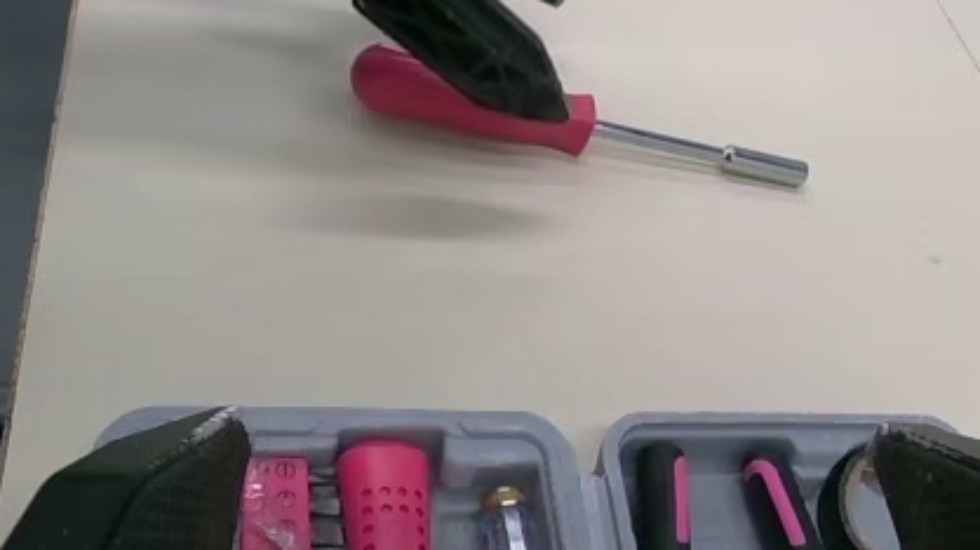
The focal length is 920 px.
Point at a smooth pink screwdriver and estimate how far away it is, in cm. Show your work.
Location: (393, 85)
Edges: (351, 72), (804, 180)
Apparent size = √((804 - 351)² + (180 - 72)²) = 466 px
Physical size ≈ 17.5 cm
Depth = focal length × physical size / apparent size = 920 × 17.5 / 466 = 34.5 cm
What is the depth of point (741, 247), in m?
0.330
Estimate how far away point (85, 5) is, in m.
0.344
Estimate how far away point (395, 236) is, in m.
0.304
